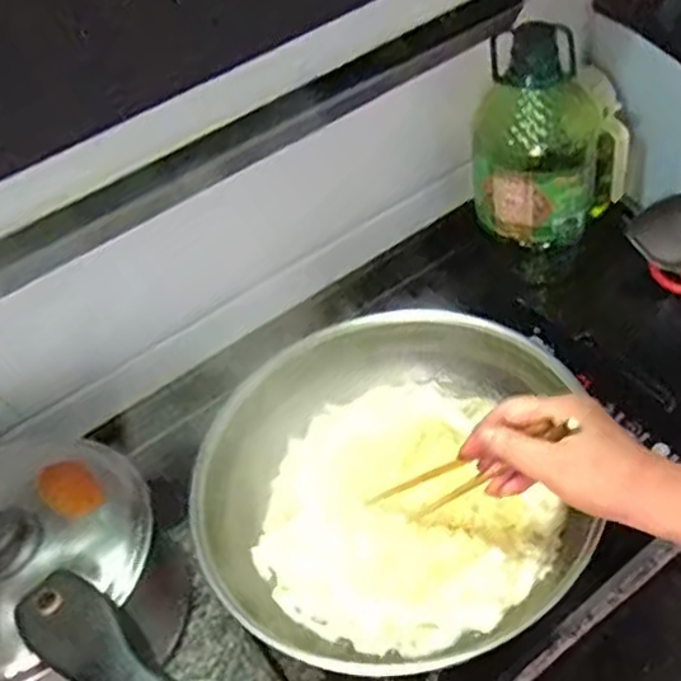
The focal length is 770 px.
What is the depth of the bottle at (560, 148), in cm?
85.1
